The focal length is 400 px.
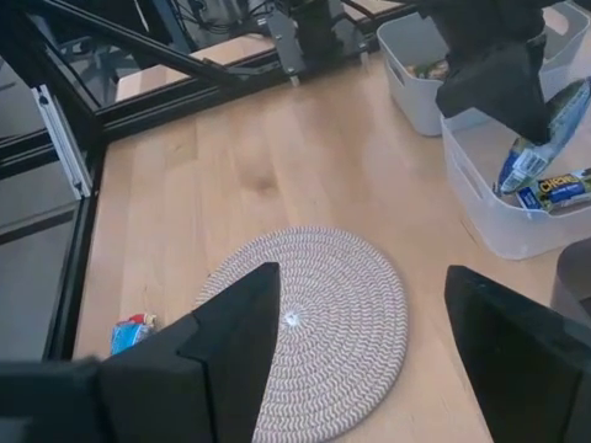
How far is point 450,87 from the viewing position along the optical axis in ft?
0.925

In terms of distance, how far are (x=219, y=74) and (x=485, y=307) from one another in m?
0.564

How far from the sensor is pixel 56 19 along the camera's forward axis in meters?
0.484

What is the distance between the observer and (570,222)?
1.044ft

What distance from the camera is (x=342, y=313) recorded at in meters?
0.340

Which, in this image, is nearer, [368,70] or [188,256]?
[188,256]

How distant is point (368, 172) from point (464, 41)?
0.596ft

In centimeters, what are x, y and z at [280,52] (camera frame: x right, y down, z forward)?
(-2.2, -24.9, 59.2)

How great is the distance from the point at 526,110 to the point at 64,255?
0.496 meters

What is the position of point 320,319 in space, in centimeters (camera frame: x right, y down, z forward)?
(2.2, 8.4, 34.1)

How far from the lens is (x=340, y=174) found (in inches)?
17.78

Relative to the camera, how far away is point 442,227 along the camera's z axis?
14.67 inches

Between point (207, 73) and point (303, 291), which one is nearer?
point (303, 291)

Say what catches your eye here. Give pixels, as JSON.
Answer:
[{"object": "clear bin", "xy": [514, 234]}]

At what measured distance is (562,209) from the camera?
34.5 cm

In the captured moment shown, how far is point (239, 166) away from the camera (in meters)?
0.505

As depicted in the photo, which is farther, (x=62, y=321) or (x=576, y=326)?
(x=62, y=321)

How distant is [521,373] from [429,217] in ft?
1.083
